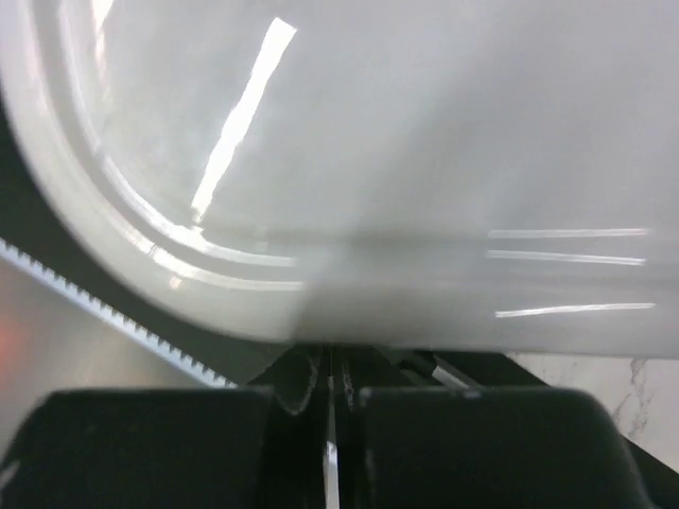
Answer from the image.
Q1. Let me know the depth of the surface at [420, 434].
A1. 32 mm

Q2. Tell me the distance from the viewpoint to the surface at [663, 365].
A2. 322 mm

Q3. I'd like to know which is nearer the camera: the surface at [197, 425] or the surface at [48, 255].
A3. the surface at [197, 425]

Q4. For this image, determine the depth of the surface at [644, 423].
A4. 337 mm

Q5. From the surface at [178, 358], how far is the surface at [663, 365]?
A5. 391 mm

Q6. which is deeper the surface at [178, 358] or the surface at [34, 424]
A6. the surface at [178, 358]

